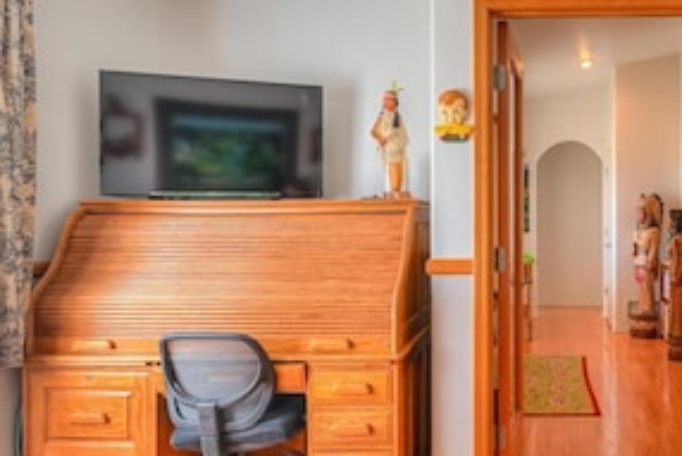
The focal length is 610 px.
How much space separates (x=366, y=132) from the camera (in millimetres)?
3212

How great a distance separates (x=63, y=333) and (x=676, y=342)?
451 cm

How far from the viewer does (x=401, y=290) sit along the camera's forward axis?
2.38 m

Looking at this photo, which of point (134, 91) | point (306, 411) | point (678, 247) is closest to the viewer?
point (306, 411)

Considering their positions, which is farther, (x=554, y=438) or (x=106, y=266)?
(x=554, y=438)

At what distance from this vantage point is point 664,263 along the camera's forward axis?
533 centimetres

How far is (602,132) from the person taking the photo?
7193mm

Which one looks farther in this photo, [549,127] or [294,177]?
[549,127]

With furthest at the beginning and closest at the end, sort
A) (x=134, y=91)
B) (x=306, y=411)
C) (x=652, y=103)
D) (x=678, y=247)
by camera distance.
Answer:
(x=652, y=103) > (x=678, y=247) > (x=134, y=91) > (x=306, y=411)

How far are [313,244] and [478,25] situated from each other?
1.12 meters

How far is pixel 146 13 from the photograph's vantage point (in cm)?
339

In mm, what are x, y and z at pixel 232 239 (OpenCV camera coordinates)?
(-419, 42, 2710)

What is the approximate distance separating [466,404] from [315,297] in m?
0.73

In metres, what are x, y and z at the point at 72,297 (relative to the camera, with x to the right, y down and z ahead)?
(-1.01, 0.26, 2.70)

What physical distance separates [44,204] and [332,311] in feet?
4.33

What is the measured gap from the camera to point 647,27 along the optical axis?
4769mm

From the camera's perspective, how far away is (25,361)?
263cm

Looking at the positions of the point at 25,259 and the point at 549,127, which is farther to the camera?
the point at 549,127

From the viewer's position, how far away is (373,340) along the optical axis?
7.69 feet

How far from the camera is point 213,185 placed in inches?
118

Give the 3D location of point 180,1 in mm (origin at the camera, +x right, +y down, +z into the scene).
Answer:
(-817, -1223, 3449)

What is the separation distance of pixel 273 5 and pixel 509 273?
1893mm

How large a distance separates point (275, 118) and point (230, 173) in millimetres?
338
